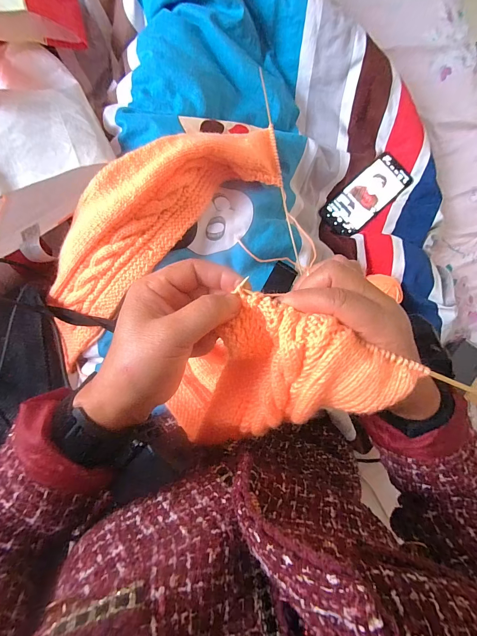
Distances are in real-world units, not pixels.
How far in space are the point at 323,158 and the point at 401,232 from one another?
181 mm

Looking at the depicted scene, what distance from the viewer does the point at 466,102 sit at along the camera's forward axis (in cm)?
58.9

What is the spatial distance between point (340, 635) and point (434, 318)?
49.5 cm

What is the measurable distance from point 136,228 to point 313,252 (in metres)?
0.234

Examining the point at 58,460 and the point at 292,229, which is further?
the point at 292,229

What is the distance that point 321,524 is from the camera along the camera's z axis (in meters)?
0.218

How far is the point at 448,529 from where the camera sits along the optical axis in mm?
265

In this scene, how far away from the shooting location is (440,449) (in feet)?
0.811

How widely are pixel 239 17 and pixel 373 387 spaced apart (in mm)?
521

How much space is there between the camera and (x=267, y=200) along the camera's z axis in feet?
1.394

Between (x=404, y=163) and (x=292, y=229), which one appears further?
(x=404, y=163)

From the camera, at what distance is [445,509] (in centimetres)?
28.0

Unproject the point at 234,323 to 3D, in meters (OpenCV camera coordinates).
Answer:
(-0.003, 0.004, 0.217)

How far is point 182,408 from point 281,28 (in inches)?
21.52

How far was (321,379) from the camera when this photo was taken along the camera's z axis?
0.200 m

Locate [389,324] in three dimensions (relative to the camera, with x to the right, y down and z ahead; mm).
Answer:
(92, 4, 192)

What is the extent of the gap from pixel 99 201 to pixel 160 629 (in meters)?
0.365

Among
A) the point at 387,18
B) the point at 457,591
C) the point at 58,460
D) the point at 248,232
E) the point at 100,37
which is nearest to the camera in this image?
the point at 457,591

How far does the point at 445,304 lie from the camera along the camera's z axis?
520 millimetres

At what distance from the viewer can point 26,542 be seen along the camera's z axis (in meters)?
0.231

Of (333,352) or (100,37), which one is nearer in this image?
(333,352)

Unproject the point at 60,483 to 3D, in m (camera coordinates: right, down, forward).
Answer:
(-0.121, 0.113, 0.215)

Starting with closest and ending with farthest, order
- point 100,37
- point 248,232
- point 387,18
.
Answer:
point 248,232 < point 100,37 < point 387,18
